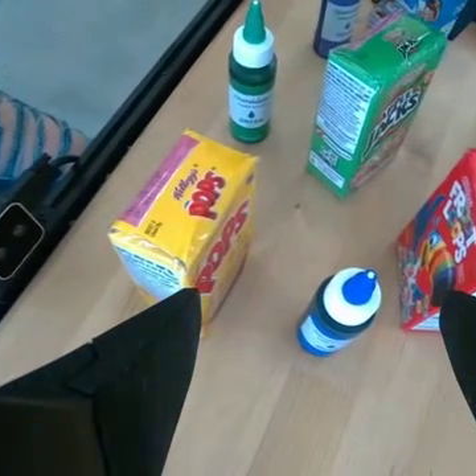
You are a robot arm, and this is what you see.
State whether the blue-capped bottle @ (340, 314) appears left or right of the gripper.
right
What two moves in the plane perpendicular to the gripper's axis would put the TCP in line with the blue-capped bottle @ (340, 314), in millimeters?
17 millimeters right, 57 millimeters down
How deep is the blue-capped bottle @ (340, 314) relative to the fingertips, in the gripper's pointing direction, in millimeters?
93 millimeters
